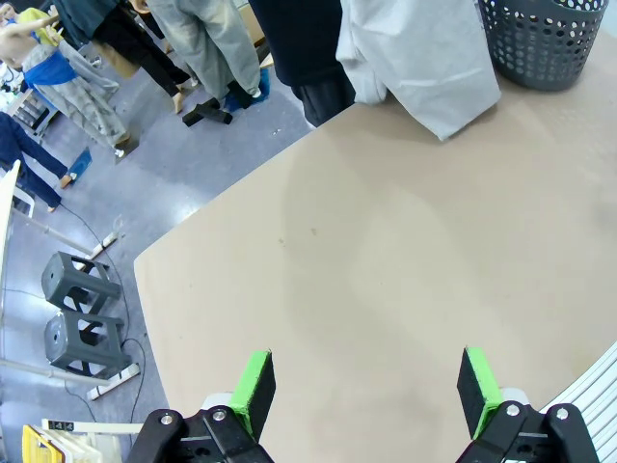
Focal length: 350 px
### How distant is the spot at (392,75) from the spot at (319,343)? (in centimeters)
About 37.9 cm.

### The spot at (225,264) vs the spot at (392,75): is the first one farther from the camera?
yes

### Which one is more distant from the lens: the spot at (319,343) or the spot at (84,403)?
The spot at (84,403) is more distant.

